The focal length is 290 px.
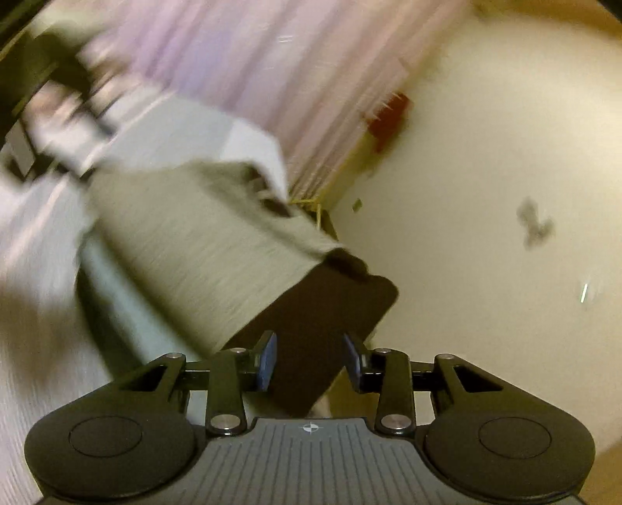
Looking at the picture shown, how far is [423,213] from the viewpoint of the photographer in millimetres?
1236

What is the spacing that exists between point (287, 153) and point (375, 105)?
583 millimetres

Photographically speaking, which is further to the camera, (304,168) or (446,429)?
(304,168)

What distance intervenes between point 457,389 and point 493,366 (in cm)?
104.6

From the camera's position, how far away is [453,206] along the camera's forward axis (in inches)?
43.47

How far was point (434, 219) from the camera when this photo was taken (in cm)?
117.9

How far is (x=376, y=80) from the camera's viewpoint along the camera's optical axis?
1331mm

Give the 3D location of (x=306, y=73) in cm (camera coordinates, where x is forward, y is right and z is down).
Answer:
(127.6, 3.2, -95.0)

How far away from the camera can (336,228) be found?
1744mm

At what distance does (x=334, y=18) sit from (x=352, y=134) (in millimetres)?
696

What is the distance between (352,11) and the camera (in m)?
1.057

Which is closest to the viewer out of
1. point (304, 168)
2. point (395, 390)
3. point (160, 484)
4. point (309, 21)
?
point (160, 484)

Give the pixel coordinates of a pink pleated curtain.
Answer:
[241,62]

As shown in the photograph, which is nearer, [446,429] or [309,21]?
[446,429]

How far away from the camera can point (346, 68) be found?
1272 millimetres

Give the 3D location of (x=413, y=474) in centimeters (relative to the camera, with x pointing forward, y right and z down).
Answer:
(3.8, 2.0, 3.9)

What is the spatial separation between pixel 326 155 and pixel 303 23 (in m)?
0.796

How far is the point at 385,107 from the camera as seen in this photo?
4.600ft
